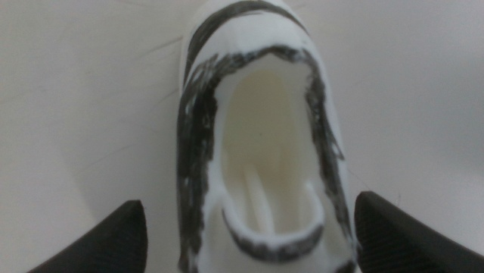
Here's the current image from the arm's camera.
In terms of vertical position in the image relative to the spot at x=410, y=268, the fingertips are further up.
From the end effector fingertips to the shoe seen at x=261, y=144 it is 3.0 cm.
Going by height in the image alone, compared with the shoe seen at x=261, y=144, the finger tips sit lower.
